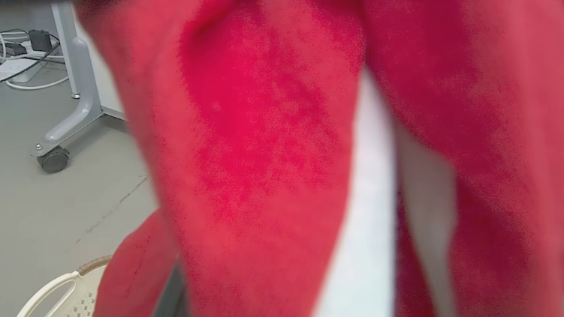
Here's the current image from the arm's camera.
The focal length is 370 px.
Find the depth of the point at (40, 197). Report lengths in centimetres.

71.0

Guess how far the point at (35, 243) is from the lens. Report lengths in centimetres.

62.7

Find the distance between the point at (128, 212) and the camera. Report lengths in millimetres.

716

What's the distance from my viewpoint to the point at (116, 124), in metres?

0.925

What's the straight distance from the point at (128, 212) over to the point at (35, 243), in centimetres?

17.6

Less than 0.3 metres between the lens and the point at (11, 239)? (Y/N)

N

